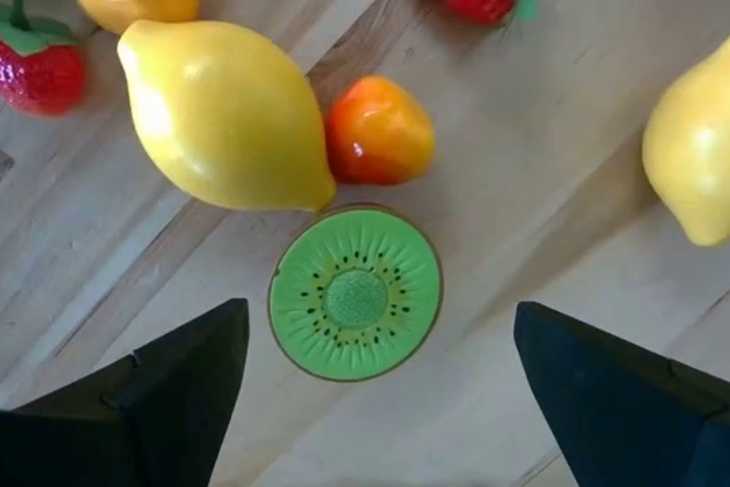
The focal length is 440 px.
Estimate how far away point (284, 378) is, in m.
0.161
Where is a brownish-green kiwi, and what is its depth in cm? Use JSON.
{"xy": [356, 284], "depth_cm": 12.0}
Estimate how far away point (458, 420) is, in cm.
17.8
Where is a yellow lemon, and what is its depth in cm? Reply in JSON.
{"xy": [226, 114], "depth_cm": 9.8}
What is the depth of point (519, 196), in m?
0.155
